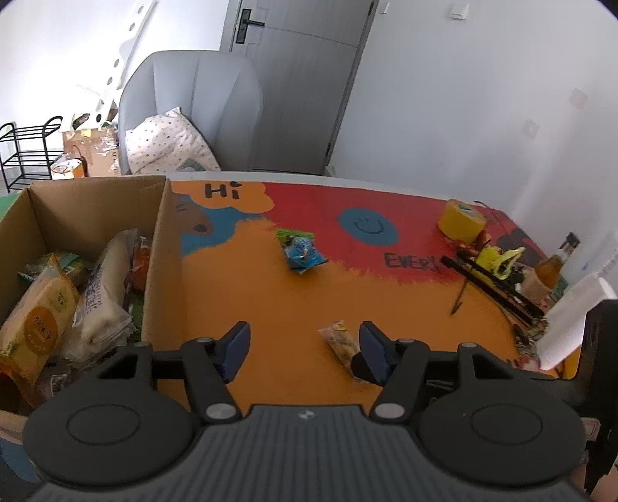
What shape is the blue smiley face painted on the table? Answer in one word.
Round
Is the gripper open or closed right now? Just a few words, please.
It is open.
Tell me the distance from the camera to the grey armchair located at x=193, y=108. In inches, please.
The depth is 31.8 inches.
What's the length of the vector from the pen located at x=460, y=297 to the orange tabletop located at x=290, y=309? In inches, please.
approx 9.1 inches
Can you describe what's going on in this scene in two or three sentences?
A black two-fingered gripper reaches over a brightly painted table with a couple of small wrapped items on it. A cardboard box holding several packages stands on the left, and assorted items including a roll of tape and a bottle are gathered on the right. Behind the table are a grey chair with a cushion, a grey door and a white wall.
